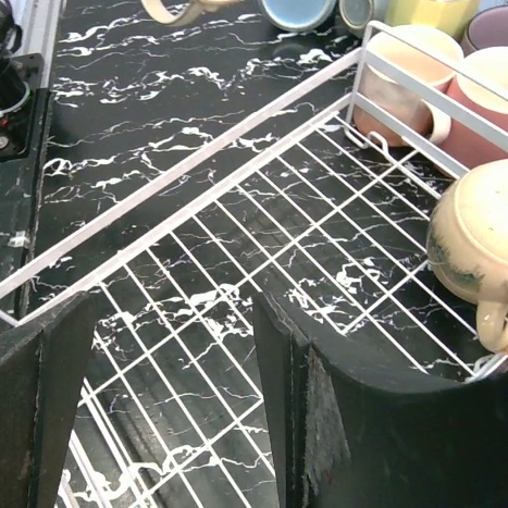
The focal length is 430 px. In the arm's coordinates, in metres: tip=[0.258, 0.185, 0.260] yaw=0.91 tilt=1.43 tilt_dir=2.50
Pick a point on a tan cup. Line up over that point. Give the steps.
Tan cup: pixel (485, 238)
Where the gripper would land: (222, 420)
Offset right in the picture ≈ 0.183 m
Offset up in the picture ≈ 0.083 m
Picture right, in the arm's axes = (cos(yaw), sin(yaw)) = (cos(0.91), sin(0.91)) = (0.614, 0.790)
Picture up, in the arm's axes = (-sin(yaw), cos(yaw)) = (-0.790, 0.614)
Move = offset right * picture right + offset up * picture up = 0.183 * (0.614, 0.790) + 0.083 * (-0.790, 0.614) = (0.047, 0.196) m
Target = tip + move = (0.258, 0.185) + (0.047, 0.196) = (0.305, 0.381) m
Distance to move = sqrt(0.047^2 + 0.196^2) = 0.202 m
Lined up before moving (within 0.02 m)? 0.202 >= 0.02, so no
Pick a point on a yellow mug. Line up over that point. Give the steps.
Yellow mug: pixel (444, 8)
Where the gripper would land: (222, 420)
Offset right in the picture ≈ 0.236 m
Offset up in the picture ≈ 0.339 m
Picture right, in the arm's axes = (cos(yaw), sin(yaw)) = (cos(0.91), sin(0.91)) = (0.614, 0.790)
Picture up, in the arm's axes = (-sin(yaw), cos(yaw)) = (-0.790, 0.614)
Move = offset right * picture right + offset up * picture up = 0.236 * (0.614, 0.790) + 0.339 * (-0.790, 0.614) = (-0.123, 0.395) m
Target = tip + move = (0.258, 0.185) + (-0.123, 0.395) = (0.135, 0.580) m
Distance to move = sqrt((-0.123)^2 + 0.395^2) = 0.414 m
Lined up before moving (within 0.02 m)? 0.414 >= 0.02, so no
